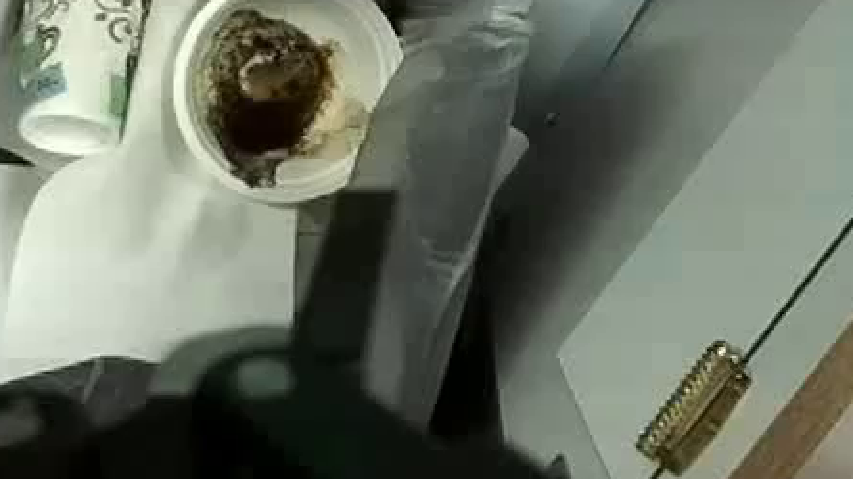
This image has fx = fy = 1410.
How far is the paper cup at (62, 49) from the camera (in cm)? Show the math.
True size ≈ 7.4 cm
Edges: (18, 47), (136, 53)
Size in pixels = √((136 - 18)² + (53 - 47)²) = 118 px
Distance from the camera = focal length × true size / size in pixels = 1410 × 7.4 / 118 = 88.4 cm
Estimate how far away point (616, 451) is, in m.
0.599
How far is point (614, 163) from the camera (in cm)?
90.7
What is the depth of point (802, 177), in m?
0.605
